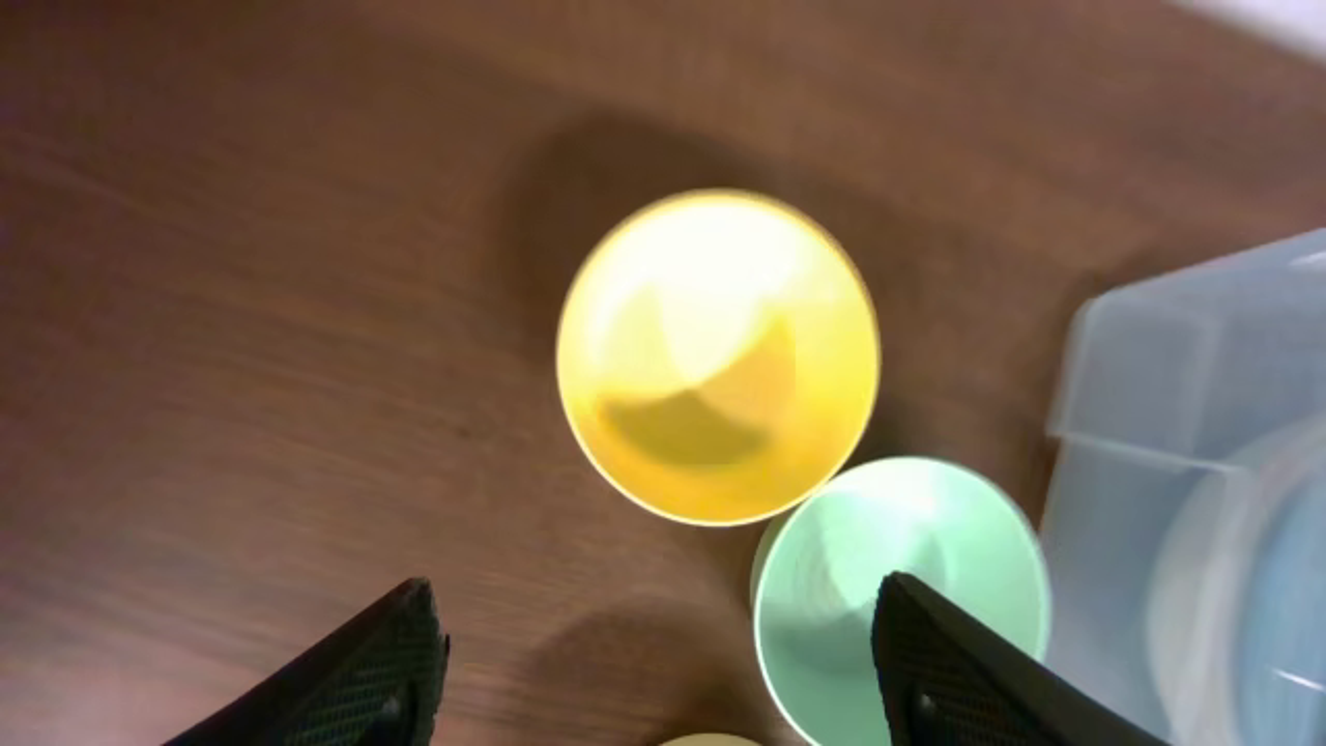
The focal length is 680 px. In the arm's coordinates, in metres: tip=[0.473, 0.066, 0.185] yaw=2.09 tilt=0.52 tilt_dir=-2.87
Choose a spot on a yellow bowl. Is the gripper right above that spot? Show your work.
Yellow bowl: pixel (715, 334)
Going straight down, the gripper lands at: (603, 484)
Gap right in the image ≈ 0.050 m
Gap up in the image ≈ 0.061 m
Image right, in the arm's axes = (cos(yaw), sin(yaw)) = (cos(2.09), sin(2.09)) = (-0.496, 0.868)
Image up, in the arm's axes = (-sin(yaw), cos(yaw)) = (-0.868, -0.496)
Move = gap right * image right + gap up * image up = 0.050 * (-0.496, 0.868) + 0.061 * (-0.868, -0.496) = (-0.078, 0.013) m
Target = tip + move = (0.473, 0.066) + (-0.078, 0.013) = (0.395, 0.079) m
Distance to move = sqrt((-0.078)^2 + 0.013^2) = 0.079 m
Lined up (within 0.02 m)? 0.079 >= 0.02, so no
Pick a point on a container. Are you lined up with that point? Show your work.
Container: pixel (1186, 508)
Going straight down, the gripper lands at: (603, 484)
Gap right in the image ≈ 0.263 m
Gap up in the image ≈ -0.014 m
Image right, in the arm's axes = (cos(yaw), sin(yaw)) = (cos(2.09), sin(2.09)) = (-0.496, 0.868)
Image up, in the arm's axes = (-sin(yaw), cos(yaw)) = (-0.868, -0.496)
Move = gap right * image right + gap up * image up = 0.263 * (-0.496, 0.868) + (-0.014) * (-0.868, -0.496) = (-0.118, 0.235) m
Target = tip + move = (0.473, 0.066) + (-0.118, 0.235) = (0.355, 0.301) m
Distance to move = sqrt((-0.118)^2 + 0.235^2) = 0.263 m
Lined up (within 0.02 m)? 0.263 >= 0.02, so no
